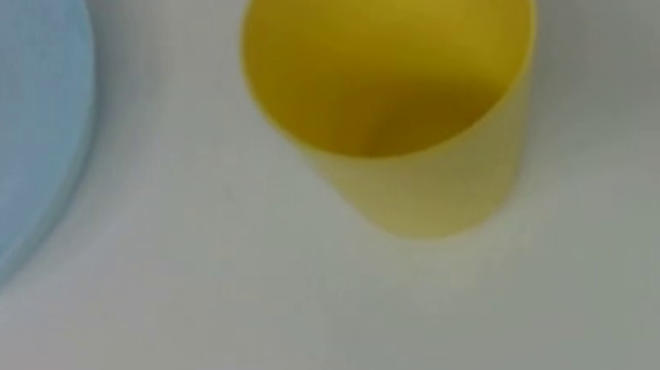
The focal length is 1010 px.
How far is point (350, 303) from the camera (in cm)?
33.5
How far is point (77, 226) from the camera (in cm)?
35.6
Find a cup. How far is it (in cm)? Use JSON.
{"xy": [392, 67], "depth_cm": 33.0}
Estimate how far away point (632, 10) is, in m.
0.36
